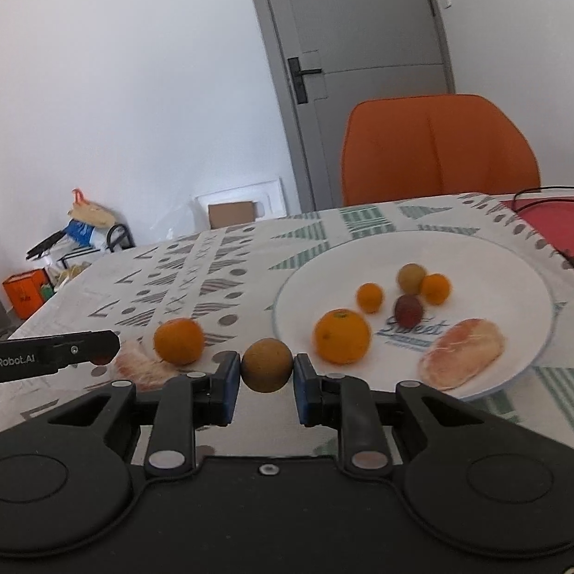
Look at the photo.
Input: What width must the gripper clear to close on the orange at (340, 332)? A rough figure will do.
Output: 0.04 m
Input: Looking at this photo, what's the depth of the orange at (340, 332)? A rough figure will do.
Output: 0.21 m
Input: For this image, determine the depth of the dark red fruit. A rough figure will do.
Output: 0.23 m
